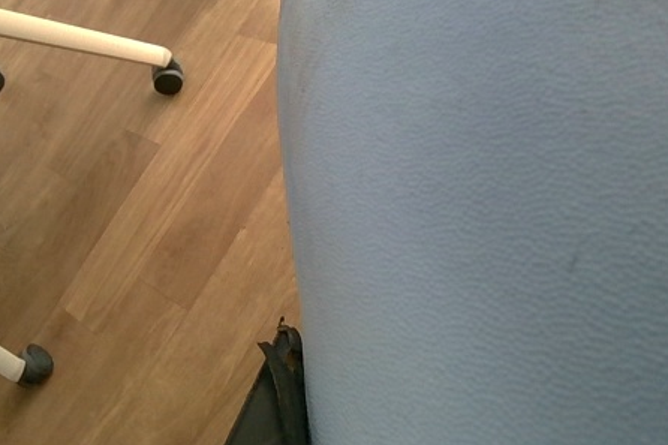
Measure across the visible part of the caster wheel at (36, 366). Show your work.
True size ≈ 4.7 cm
Opposite edges: (35, 383), (38, 346)
Size in pixels = √((38 - 35)² + (383 - 346)²) = 37 px
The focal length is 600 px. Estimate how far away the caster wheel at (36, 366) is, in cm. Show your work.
Distance from the camera = focal length × true size / size in pixels = 600 × 4.7 / 37 = 76.2 cm
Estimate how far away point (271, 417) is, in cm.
6.9
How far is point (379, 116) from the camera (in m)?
0.07
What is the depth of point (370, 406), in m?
0.07
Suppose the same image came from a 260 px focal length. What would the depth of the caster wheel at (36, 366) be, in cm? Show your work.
Distance from the camera = focal length × true size / size in pixels = 260 × 4.7 / 37 = 33.0 cm
